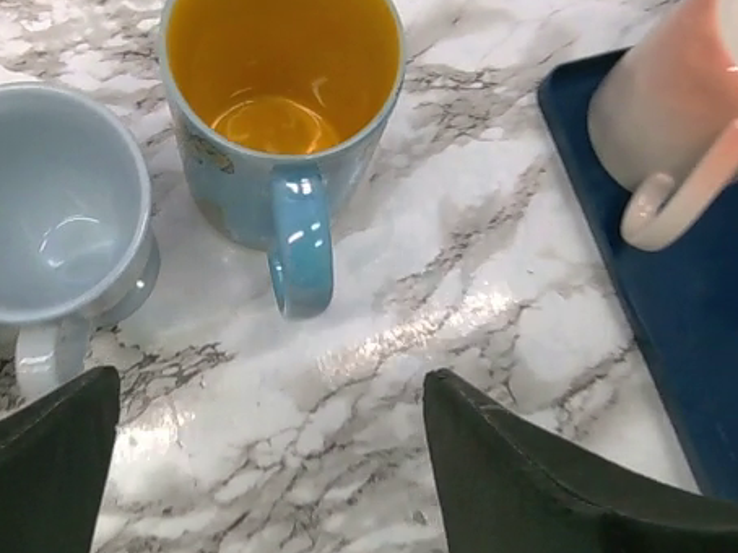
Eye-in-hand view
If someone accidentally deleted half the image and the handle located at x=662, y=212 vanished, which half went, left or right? Right
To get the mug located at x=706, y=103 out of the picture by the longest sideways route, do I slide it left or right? Left
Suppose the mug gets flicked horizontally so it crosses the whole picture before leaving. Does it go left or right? Left
